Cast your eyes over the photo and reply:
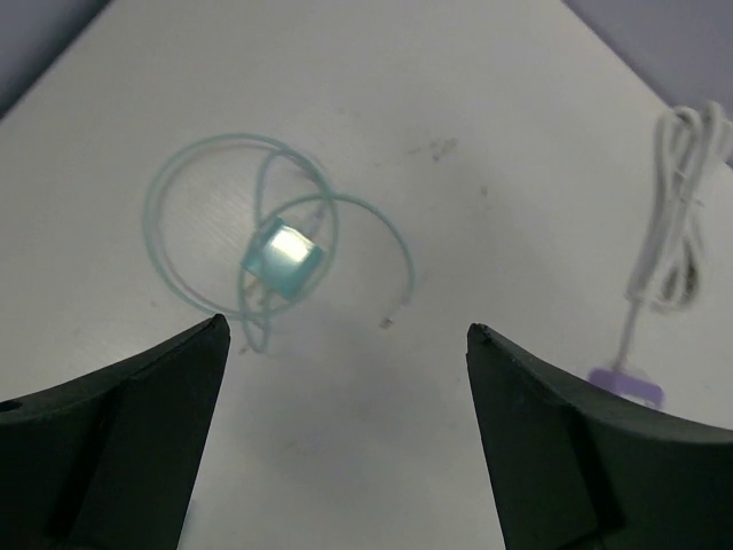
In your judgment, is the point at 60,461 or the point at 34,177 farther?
the point at 34,177

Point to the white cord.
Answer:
[675, 218]

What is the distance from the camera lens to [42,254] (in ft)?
0.98

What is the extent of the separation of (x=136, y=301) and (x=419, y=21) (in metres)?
0.30

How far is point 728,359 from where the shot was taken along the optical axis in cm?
41.1

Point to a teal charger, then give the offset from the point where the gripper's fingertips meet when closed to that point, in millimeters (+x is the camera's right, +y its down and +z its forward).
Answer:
[284, 258], offset (-50, -31, 163)

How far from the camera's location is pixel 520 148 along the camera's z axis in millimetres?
369

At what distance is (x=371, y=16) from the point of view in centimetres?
34.4

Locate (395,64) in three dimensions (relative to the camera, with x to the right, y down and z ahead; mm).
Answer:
(24, -166, 348)

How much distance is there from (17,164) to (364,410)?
0.970ft

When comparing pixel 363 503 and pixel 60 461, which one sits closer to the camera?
pixel 60 461

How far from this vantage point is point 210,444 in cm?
32.0

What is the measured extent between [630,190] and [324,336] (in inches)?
11.56

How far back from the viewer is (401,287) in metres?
0.35

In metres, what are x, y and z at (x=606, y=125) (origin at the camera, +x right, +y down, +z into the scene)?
(0.209, -0.132, 0.385)

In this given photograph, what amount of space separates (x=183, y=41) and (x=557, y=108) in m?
0.30

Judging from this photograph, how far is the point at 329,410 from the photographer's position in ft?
1.11

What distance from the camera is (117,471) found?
0.277 ft

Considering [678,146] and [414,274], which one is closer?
[414,274]
